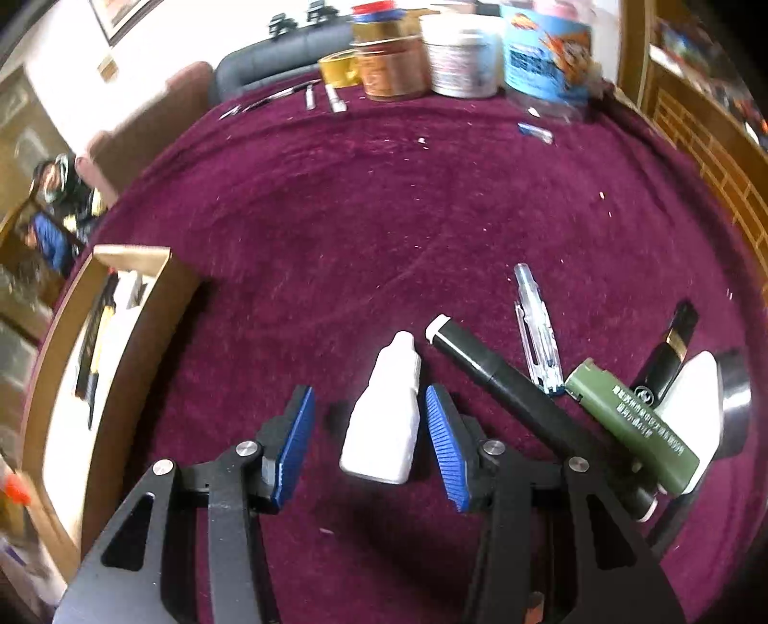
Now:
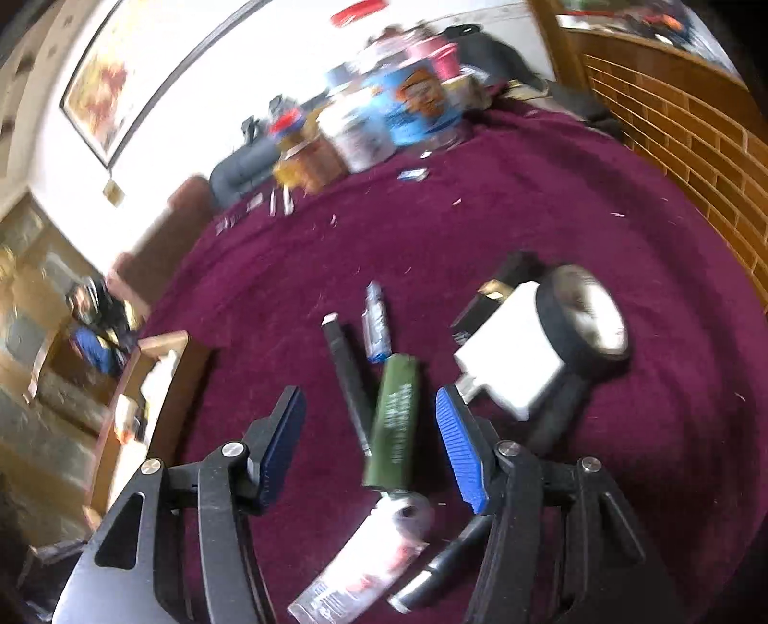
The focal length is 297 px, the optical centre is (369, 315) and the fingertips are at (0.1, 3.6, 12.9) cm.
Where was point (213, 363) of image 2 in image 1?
[204, 300]
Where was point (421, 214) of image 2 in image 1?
[556, 187]
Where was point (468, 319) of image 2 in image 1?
[653, 368]
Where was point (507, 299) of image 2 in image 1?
[690, 365]
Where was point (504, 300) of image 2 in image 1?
[683, 363]
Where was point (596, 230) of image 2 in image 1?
[719, 303]
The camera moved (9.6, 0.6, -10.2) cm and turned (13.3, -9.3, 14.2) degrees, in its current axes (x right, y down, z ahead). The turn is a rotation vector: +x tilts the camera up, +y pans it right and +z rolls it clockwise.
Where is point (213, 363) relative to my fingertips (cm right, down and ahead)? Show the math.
In image 1: (204, 300)
Lens distortion: too large to triangulate
Depth ≈ 29.9 cm
Right of the camera ≈ -17.5 cm
Down from the camera ≈ 5.4 cm
From the fingertips = (right, down, depth) - fingertips = (-17.5, 5.4, 29.9) - (0.1, 3.6, 12.9) = (-17.6, 1.8, 17.0) cm
Between the fingers? no
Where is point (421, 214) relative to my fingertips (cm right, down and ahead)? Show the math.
In image 1: (556, 187)
Lens distortion: too large to triangulate
Depth ≈ 27.1 cm
Right of the camera ≈ 5.1 cm
Down from the camera ≈ -9.7 cm
From the fingertips = (right, down, depth) - fingertips = (5.1, -9.7, 27.1) - (0.1, 3.6, 12.9) = (5.0, -13.3, 14.2) cm
Between the fingers? no
